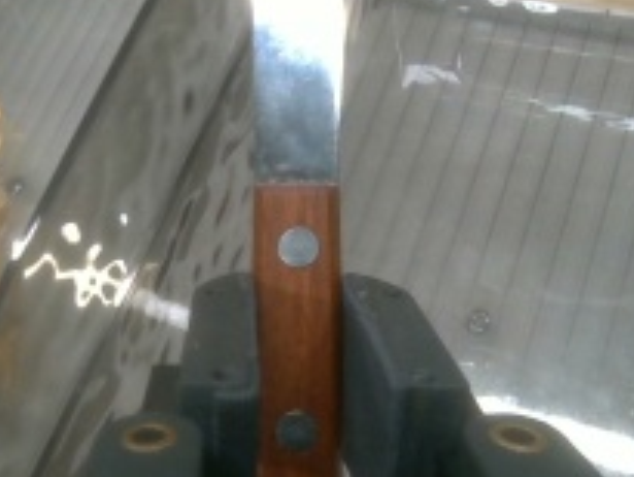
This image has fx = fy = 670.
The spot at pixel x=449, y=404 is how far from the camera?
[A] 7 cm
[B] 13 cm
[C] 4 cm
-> A
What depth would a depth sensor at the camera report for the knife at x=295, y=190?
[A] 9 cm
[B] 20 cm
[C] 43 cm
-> A
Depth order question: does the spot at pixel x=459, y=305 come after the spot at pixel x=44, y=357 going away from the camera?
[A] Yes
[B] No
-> A
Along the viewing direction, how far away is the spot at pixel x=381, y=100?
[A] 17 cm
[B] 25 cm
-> B
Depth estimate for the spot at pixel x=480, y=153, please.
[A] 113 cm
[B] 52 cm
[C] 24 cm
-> C
